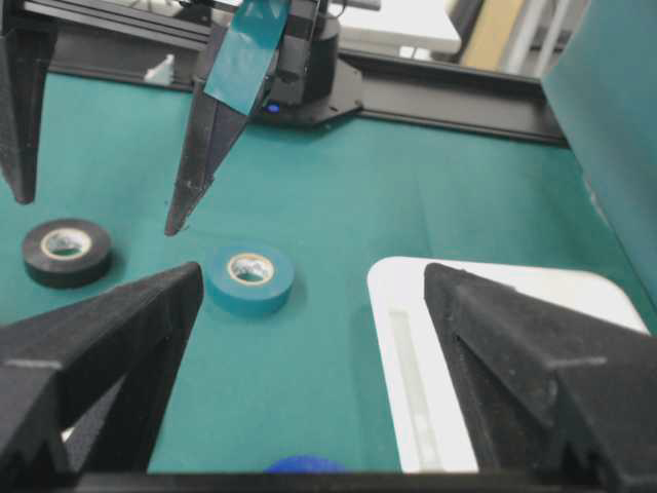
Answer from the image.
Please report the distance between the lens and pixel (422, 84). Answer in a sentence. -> Its depth is about 0.89 m.
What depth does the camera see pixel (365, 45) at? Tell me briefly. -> About 1.14 m.
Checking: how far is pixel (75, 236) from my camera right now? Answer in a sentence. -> The depth is 0.52 m.
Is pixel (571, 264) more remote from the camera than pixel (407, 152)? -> no
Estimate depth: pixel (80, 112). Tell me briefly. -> Estimated at 0.69 m.
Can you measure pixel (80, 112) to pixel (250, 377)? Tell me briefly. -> 0.39 m or so.
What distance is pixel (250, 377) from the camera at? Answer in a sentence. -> I'd say 0.46 m.
